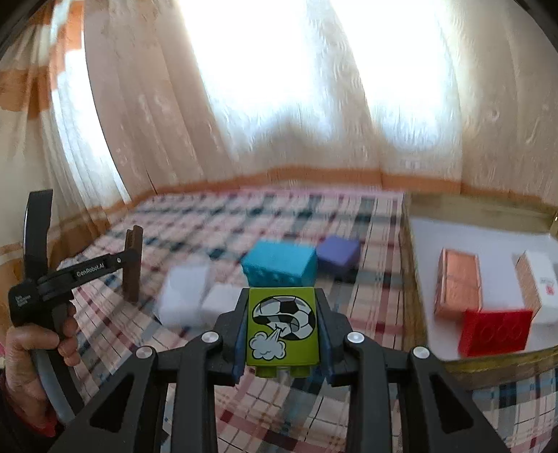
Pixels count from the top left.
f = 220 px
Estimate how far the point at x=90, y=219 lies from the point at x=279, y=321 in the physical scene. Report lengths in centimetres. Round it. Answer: Best guess: 123 centimetres.
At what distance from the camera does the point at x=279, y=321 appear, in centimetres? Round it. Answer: Maybe 9 centimetres.
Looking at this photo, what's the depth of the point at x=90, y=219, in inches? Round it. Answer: 33 inches, roughly.
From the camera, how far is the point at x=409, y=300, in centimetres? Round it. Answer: It's 13 centimetres away.
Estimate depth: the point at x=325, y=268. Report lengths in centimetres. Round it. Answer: That's 21 centimetres.
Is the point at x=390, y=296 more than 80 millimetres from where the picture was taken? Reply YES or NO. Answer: YES
